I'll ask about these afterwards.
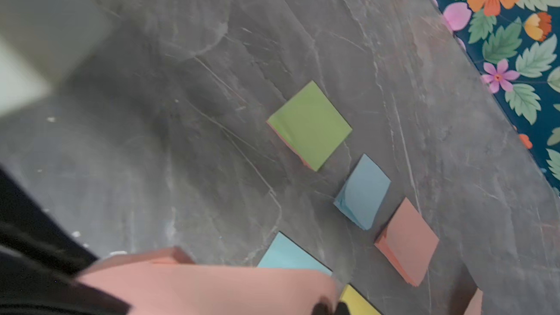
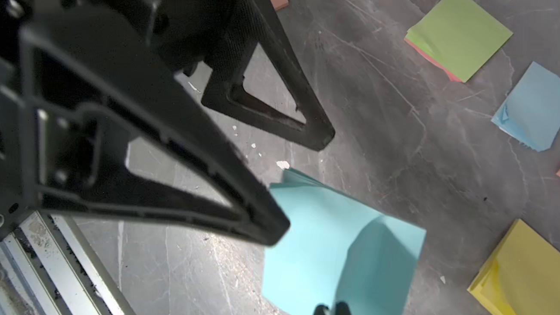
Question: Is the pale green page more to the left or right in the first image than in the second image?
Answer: Left

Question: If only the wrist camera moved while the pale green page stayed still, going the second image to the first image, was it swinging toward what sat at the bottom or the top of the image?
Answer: The top

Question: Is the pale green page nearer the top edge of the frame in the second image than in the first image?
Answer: Yes

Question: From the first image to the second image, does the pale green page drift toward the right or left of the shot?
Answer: Right

